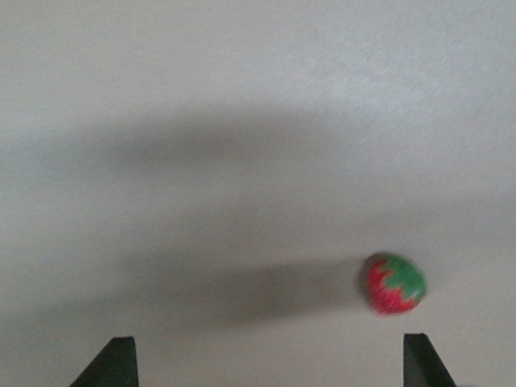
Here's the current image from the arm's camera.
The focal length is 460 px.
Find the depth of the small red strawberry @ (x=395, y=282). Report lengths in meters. 0.246m
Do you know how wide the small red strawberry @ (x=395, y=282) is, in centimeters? 3.2cm
